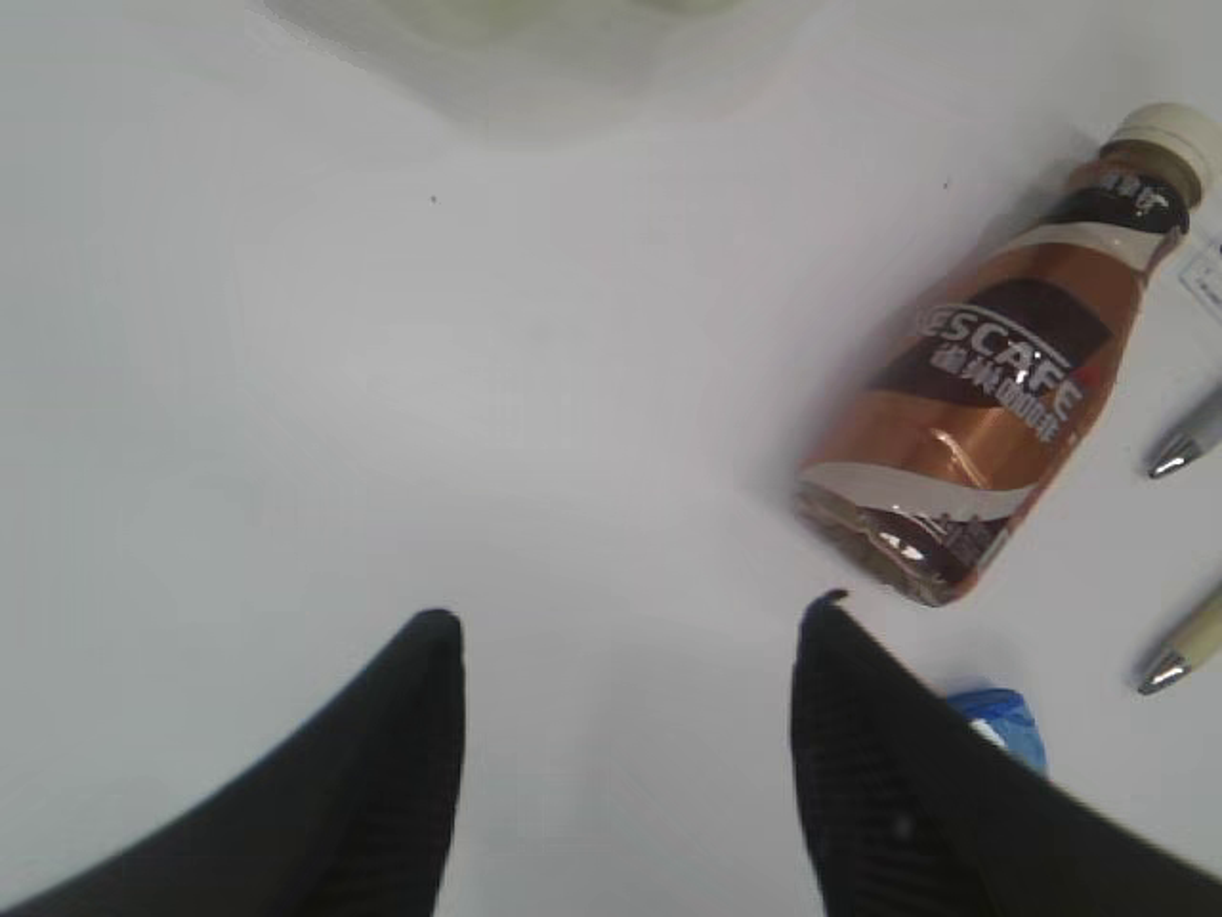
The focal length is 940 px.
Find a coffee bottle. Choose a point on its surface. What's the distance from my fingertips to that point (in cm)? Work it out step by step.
Where the fingertips would meet: pixel (630, 675), depth ~ 12.0 cm
Coffee bottle: pixel (930, 467), depth ~ 24.6 cm
Ahead = object depth - fingertip depth = 24.6 - 12.0 = 12.6 cm
Right of the fingertips ~ 8.1 cm
Down from the fingertips ~ -2.2 cm
Distance = sqrt(ahead**2 + right**2 + down**2) = sqrt(12.6**2 + 8.1**2 + (-2.2)**2) = 15.1 cm
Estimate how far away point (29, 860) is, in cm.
27.1
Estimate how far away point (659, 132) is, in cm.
30.5
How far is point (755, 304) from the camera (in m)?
0.303
